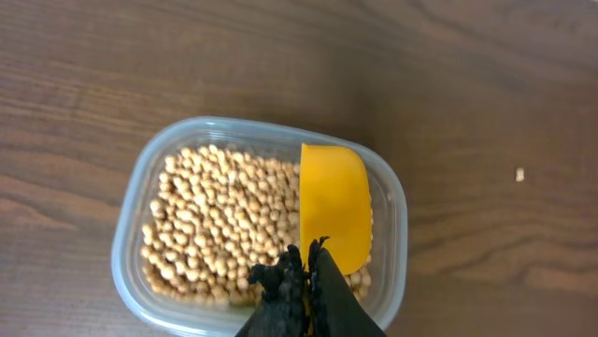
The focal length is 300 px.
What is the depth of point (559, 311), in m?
0.268
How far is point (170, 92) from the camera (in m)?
0.255
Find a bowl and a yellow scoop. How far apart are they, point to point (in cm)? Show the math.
Bowl: at (271, 140), depth ≈ 18.7 cm
Yellow scoop: at (334, 190), depth ≈ 12.2 cm
Difference across the image ≈ 4.0 cm
Depth difference = 18.7 − 12.2 = 6.5 cm
Straight-line distance = √(difference across the image² + depth difference²) = √(4.0² + 6.5²) = 7.6 cm
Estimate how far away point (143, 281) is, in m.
0.156
